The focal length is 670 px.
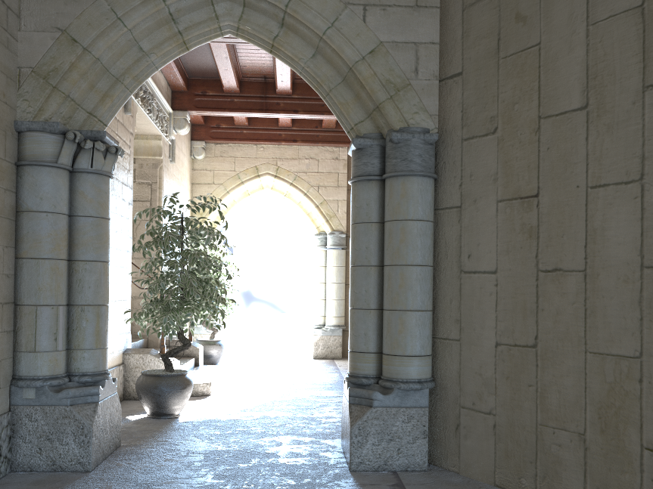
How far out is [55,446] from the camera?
3264mm

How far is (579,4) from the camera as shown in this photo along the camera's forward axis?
288cm

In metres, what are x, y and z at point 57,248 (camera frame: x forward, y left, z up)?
(3.38, 1.35, -0.02)

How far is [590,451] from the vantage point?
8.77 ft

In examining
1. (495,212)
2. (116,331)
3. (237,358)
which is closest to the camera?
(495,212)

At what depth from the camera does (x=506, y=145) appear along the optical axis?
3.18 m

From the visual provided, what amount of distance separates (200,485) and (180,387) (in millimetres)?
1663

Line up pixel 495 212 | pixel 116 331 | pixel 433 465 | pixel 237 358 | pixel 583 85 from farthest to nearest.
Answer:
1. pixel 237 358
2. pixel 116 331
3. pixel 433 465
4. pixel 495 212
5. pixel 583 85

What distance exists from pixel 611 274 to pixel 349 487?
149 cm

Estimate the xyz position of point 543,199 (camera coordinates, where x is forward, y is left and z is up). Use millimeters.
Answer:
(2972, -959, 199)

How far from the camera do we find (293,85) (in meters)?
7.75

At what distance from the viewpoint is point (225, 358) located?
9023 mm

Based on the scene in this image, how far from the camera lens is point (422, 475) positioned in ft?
10.8

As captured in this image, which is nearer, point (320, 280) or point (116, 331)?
point (116, 331)

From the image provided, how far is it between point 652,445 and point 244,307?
29.3ft

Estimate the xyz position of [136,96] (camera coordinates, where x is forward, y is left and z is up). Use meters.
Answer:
(5.89, 1.63, 1.27)

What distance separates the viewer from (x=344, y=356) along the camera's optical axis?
31.0ft

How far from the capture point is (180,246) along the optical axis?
15.5 ft

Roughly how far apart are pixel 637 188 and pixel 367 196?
1.42m

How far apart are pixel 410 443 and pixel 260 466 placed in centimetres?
78

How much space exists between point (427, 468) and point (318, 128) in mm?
6470

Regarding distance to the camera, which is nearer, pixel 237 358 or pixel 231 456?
pixel 231 456

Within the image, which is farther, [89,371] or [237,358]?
[237,358]
